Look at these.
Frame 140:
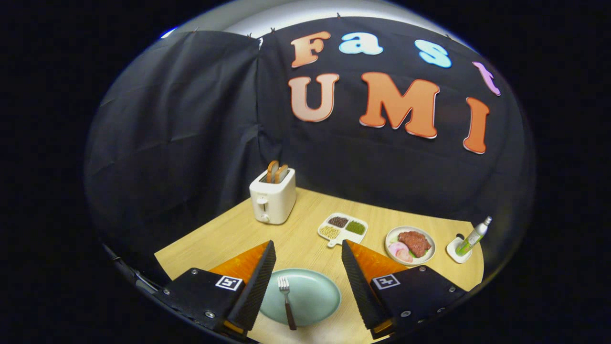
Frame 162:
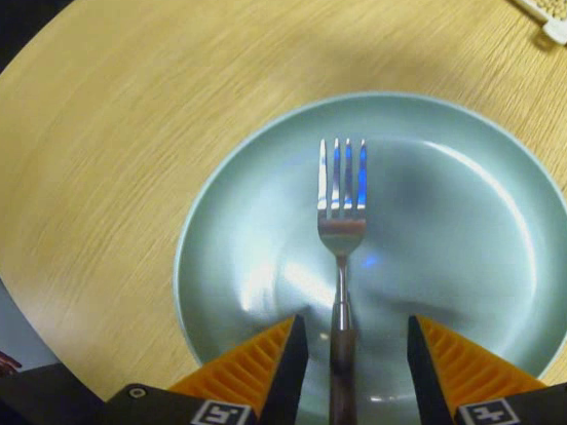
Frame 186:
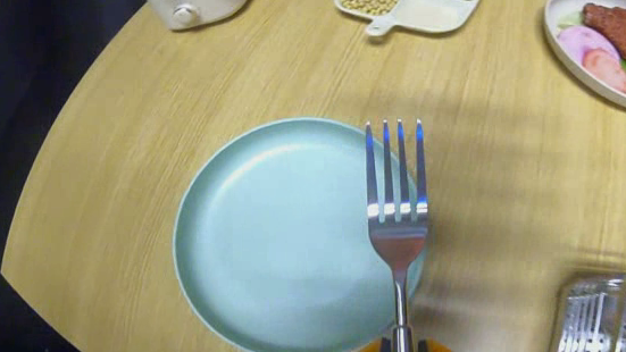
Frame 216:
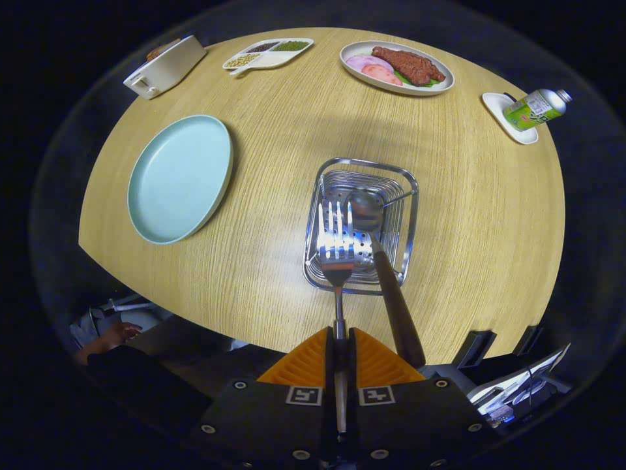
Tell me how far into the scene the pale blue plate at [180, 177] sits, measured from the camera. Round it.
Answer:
10 in.
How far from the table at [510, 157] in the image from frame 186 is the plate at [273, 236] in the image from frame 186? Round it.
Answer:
8 in.
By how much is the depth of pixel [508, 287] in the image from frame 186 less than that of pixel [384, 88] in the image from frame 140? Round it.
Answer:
10 in.
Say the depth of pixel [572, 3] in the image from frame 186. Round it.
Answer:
13 in.
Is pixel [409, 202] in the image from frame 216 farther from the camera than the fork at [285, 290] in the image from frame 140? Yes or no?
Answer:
No.
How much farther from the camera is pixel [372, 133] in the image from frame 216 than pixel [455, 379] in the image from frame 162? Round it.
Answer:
6 in.
